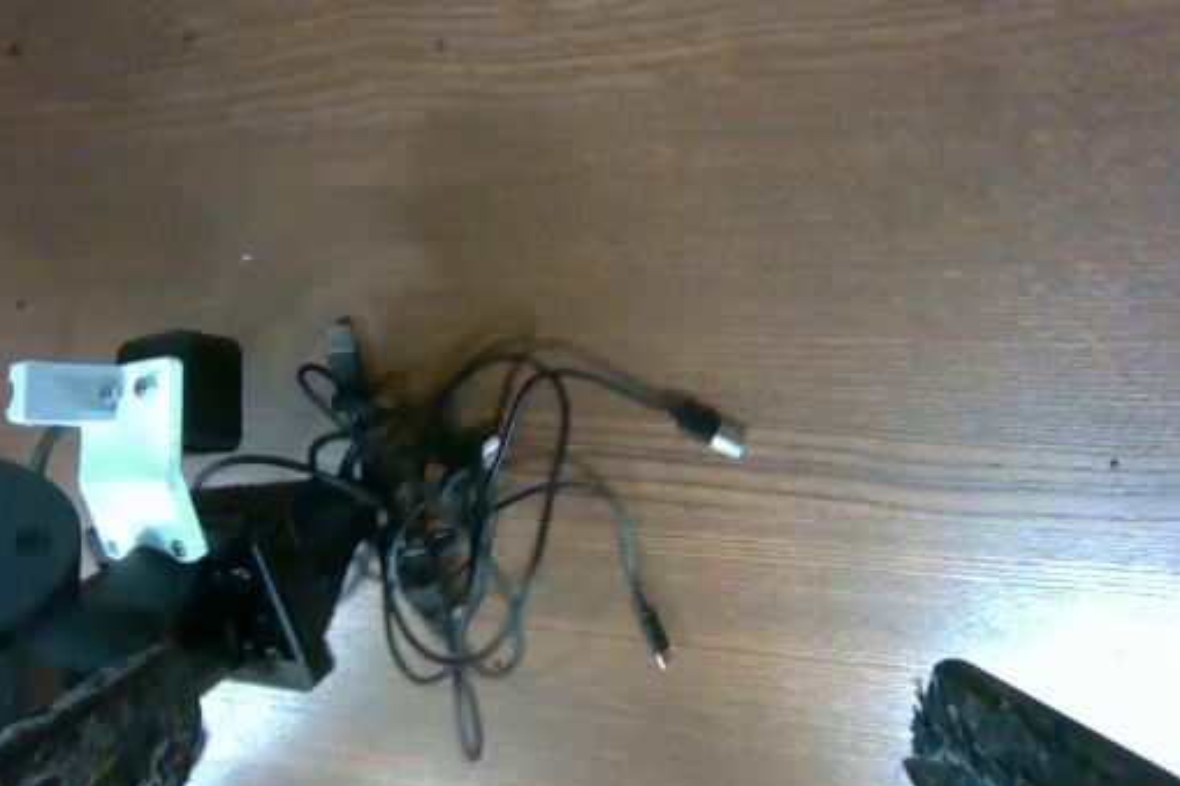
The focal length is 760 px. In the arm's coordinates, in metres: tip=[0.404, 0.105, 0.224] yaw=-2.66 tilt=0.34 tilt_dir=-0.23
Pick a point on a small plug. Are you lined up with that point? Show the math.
Small plug: pixel (703, 425)
Going straight down, the gripper lands at: (712, 388)
Gap right in the picture ≈ -0.003 m
Gap up in the picture ≈ -0.016 m
Picture right, in the arm's axes = (cos(yaw), sin(yaw)) = (cos(-2.66), sin(-2.66)) = (-0.886, -0.463)
Picture up, in the arm's axes = (-sin(yaw), cos(yaw)) = (0.463, -0.886)
Move = gap right · picture right + gap up · picture up = -0.003 · (-0.886, -0.463) + (-0.016) · (0.463, -0.886) = (-0.005, 0.016) m
Goal = tip + move = (0.404, 0.105) + (-0.005, 0.016) = (0.399, 0.121) m
Length of the move = √((-0.005)² + 0.016²) = 0.017 m
Lined up (within 0.02 m)? 0.017 < 0.02, so yes
